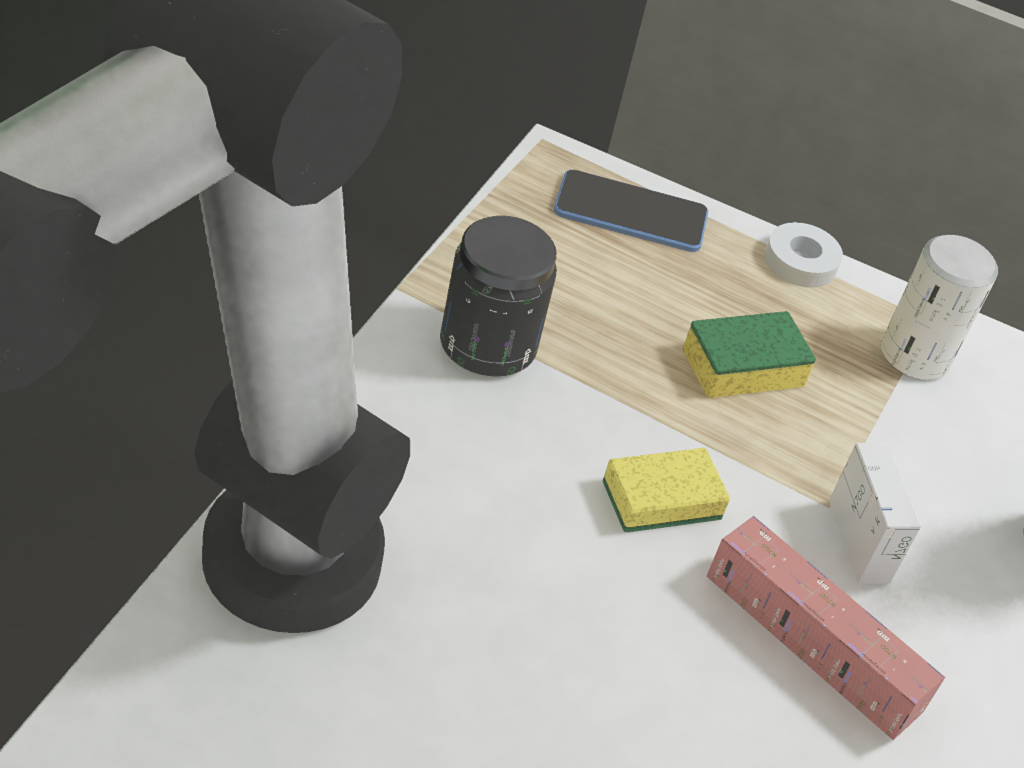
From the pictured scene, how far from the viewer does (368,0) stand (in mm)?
2832

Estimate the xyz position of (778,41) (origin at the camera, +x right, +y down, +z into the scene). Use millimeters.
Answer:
(305, -392, 1853)

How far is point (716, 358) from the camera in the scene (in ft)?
4.525

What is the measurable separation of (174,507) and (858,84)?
0.961 m

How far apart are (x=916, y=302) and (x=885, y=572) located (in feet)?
0.868

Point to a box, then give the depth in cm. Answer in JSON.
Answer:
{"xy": [824, 627], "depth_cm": 118.2}

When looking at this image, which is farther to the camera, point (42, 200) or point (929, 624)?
point (929, 624)

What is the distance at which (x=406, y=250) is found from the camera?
7.856 ft

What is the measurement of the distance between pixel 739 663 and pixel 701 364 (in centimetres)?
29.5

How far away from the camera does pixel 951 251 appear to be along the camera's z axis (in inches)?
54.88

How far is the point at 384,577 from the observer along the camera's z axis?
1.207 meters

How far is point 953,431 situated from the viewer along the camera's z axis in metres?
1.418

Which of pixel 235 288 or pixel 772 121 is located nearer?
pixel 235 288

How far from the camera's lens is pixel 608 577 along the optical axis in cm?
124.2

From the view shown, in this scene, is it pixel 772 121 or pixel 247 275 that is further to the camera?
pixel 772 121

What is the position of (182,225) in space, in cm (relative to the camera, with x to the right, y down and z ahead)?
(-47.9, -23.0, 235.2)

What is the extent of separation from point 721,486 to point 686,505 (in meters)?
0.037

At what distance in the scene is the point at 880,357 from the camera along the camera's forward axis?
146.9 cm
